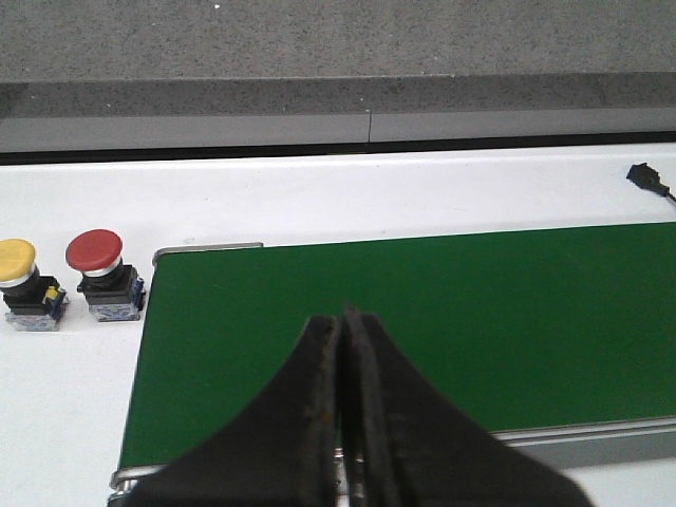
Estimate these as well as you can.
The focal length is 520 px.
What depth does the camera see pixel [248, 273] at in millimetres? Answer in a sentence.
Pixel [248, 273] sits 369 millimetres from the camera.
Quick check: how far is pixel [248, 273] from pixel [142, 345] in millimetres? Answer in a sentence.
The straight-line distance between pixel [248, 273] and pixel [142, 345] is 84 millimetres.
i need the depth for pixel [512, 111]
In millimetres, please. Answer in a sentence.
The depth of pixel [512, 111] is 545 millimetres.
How far from the camera would you say pixel [359, 278] is in millimetres? Answer in a sentence.
As far as I can tell, pixel [359, 278] is 367 millimetres from the camera.
How far back from the lens is pixel [166, 385] in millimetres? Answer in a sentence.
The depth of pixel [166, 385] is 310 millimetres.
How far off is pixel [127, 427] from whoever took this picture in millimetres? Answer in a sentence.
The range from the camera to pixel [127, 427] is 293 millimetres.
I'd like to know the distance between pixel [359, 278] and pixel [512, 111]. In millimetres, please. Answer in a sentence.
As the crow flies, pixel [359, 278] to pixel [512, 111] is 291 millimetres.
